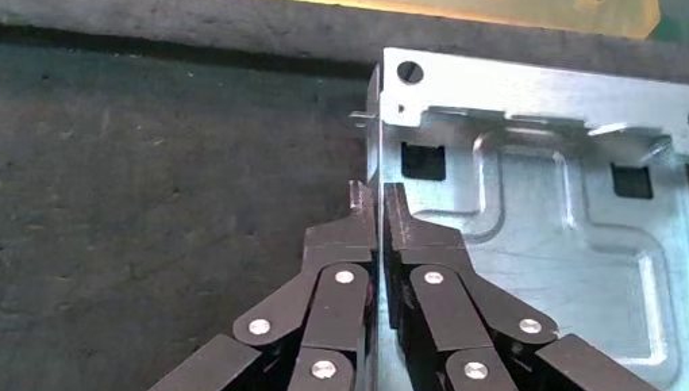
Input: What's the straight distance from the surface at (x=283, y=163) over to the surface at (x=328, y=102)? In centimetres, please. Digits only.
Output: 2.8
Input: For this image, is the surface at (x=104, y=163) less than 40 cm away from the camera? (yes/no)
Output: yes
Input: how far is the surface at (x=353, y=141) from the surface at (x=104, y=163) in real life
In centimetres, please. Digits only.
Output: 7.9
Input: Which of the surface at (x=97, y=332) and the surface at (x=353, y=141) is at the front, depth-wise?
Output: surface at (x=97, y=332)
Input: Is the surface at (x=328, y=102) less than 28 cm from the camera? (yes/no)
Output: yes
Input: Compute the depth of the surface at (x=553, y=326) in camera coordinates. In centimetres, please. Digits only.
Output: 10.1
